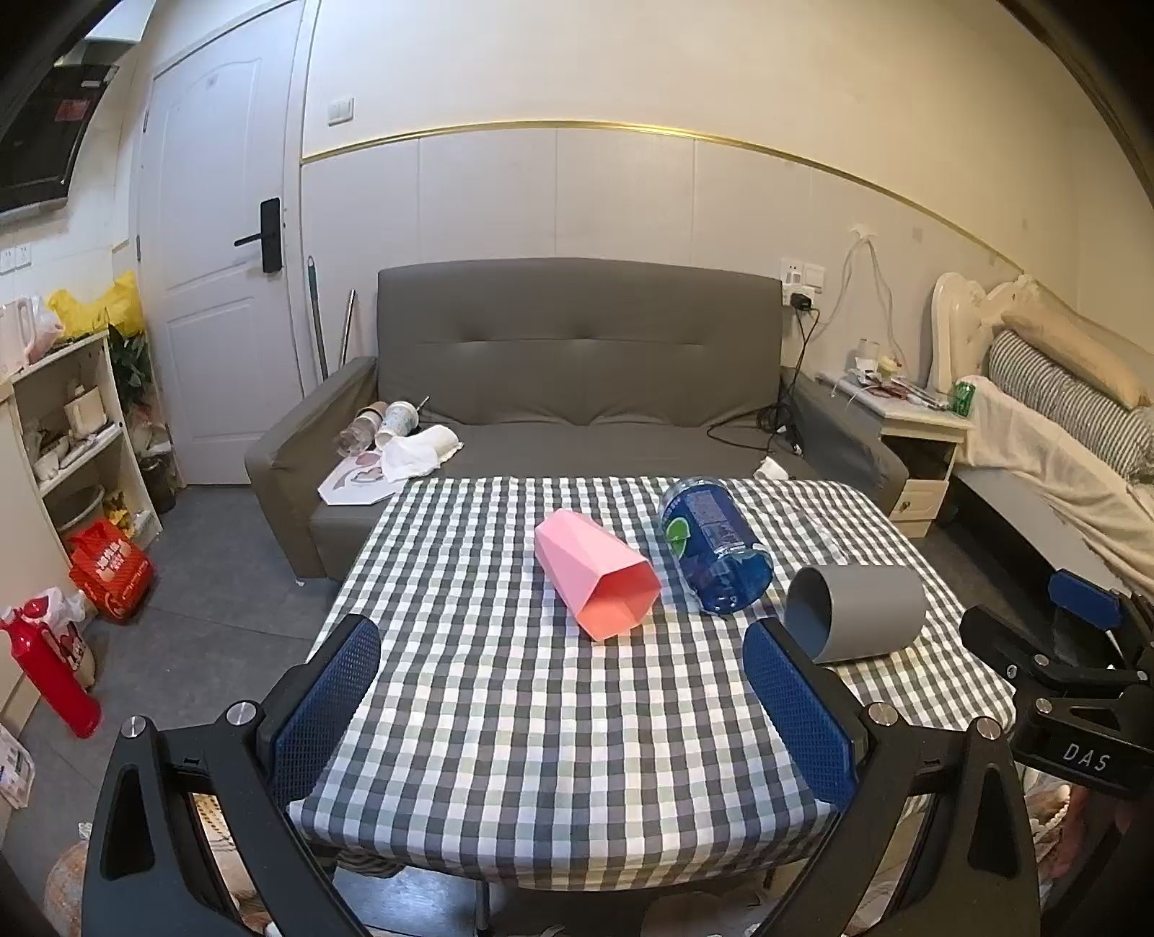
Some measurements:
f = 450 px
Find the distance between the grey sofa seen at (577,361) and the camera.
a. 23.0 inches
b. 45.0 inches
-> b.
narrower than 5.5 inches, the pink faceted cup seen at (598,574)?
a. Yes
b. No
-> a.
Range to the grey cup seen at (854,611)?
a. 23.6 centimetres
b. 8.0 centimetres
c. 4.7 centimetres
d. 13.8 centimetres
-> a.
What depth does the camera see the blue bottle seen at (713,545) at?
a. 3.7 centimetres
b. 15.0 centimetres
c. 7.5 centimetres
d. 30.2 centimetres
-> d.
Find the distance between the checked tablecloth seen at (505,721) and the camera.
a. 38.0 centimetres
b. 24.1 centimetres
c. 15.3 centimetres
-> b.
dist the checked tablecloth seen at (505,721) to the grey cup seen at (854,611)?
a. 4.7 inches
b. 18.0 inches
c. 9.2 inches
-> c.
